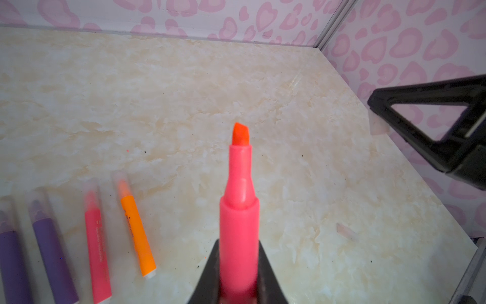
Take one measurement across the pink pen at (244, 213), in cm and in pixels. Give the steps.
True span ~ 1.4 cm
Opposite edges: (219, 213), (258, 213)
Apparent span = 258 - 219 = 39 px
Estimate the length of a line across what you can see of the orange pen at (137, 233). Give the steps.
True span ~ 14.1 cm
Opposite edges: (118, 170), (151, 277)
Apparent span = sqrt((151 - 118)**2 + (277 - 170)**2) = 112 px
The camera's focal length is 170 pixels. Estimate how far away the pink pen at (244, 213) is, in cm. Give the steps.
Depth = focal length * true span / apparent span = 170 * 1.4 / 39 = 6.1 cm
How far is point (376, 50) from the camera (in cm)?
55.8
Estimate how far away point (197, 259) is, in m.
0.228
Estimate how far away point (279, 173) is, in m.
0.333
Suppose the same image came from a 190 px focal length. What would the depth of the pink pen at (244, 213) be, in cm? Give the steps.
Depth = focal length * true span / apparent span = 190 * 1.4 / 39 = 6.8 cm
